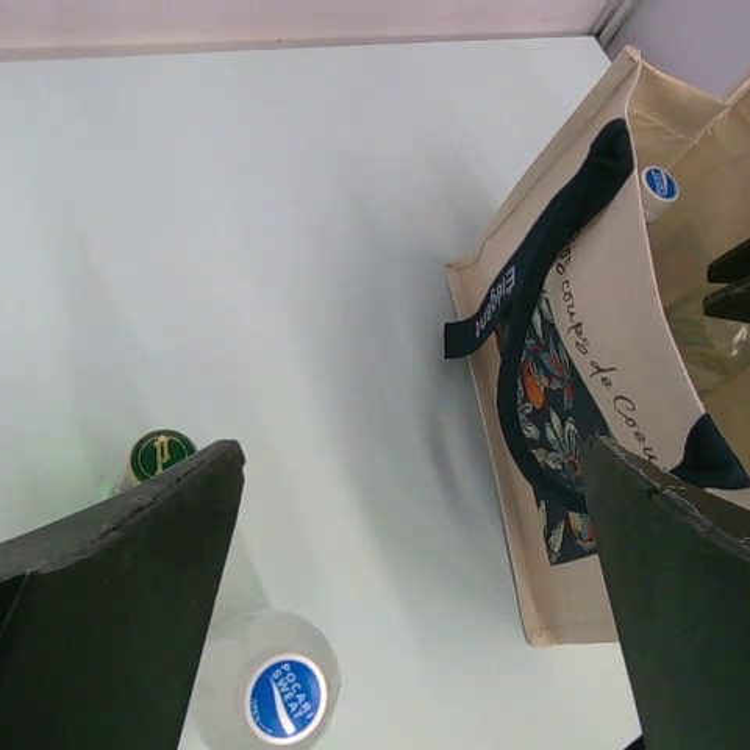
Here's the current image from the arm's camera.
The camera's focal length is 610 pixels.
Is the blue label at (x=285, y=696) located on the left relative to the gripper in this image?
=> Yes.
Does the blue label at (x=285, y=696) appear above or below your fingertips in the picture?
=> Below.
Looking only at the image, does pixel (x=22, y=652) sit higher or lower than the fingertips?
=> Lower.
